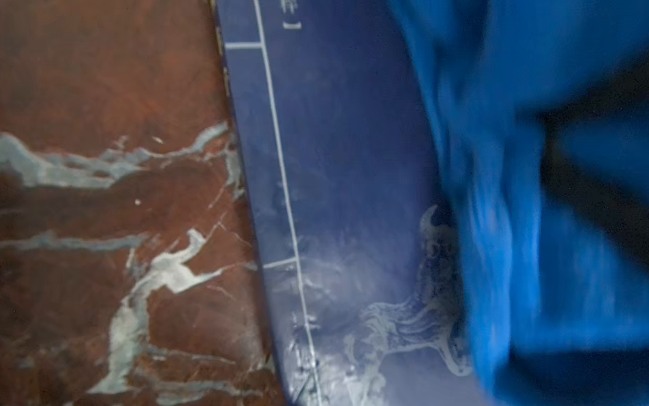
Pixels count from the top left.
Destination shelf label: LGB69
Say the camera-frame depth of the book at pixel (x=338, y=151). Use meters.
0.104m

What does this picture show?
A dark blue book with pale line artwork lies on a reddish-brown marbled surface, with a blurry bright blue object with black parts at the right.

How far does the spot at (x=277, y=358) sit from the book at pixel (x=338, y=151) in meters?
0.058m

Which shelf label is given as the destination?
LGB69

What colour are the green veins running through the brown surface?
The veins are not green; they are whitish grey.

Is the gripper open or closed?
It can't be told from this photo, as the gripper's jaws aren't clearly visible.

